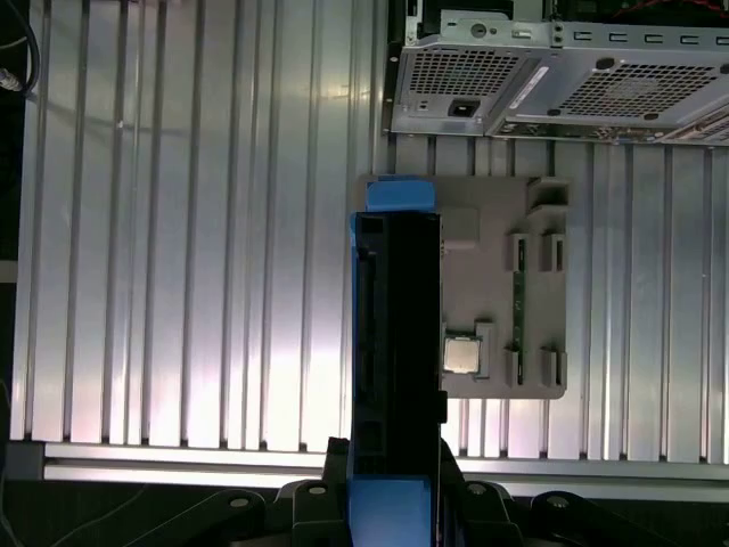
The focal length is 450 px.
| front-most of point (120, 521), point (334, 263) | point (334, 263) |
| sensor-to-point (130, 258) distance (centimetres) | 45.1 |
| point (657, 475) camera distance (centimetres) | 44.3 |
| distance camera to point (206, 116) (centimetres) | 45.2 |
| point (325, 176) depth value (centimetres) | 45.0 |
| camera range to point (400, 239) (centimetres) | 12.5 |
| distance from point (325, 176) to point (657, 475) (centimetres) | 44.6 |
